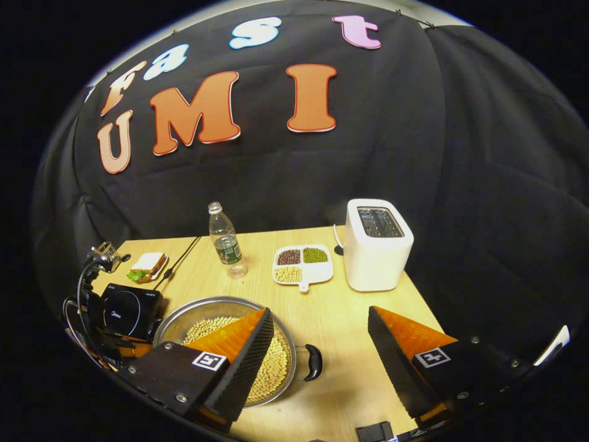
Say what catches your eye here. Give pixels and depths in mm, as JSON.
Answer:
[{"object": "small black loop handle", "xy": [313, 362], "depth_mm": 231}]

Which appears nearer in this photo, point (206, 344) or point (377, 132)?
point (206, 344)

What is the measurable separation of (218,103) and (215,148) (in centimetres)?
16.4

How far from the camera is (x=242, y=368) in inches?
2.61

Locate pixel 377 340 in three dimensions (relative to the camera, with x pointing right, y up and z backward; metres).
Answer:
(0.054, -0.090, -0.105)

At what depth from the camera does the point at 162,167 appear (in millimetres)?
571

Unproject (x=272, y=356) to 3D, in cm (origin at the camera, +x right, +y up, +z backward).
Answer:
(-4.1, -23.3, -24.4)

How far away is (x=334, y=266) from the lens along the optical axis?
0.488 metres

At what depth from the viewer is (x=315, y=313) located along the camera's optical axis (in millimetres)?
352

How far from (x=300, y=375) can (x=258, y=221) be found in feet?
1.905

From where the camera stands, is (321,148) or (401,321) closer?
(401,321)

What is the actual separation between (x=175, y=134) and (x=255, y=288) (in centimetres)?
58.6

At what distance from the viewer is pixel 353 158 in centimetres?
61.3

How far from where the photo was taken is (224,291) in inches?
16.88

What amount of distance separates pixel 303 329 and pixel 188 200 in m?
0.603

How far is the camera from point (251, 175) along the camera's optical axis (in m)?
0.627

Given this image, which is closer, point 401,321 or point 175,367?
point 175,367

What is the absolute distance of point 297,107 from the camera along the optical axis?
51.2cm
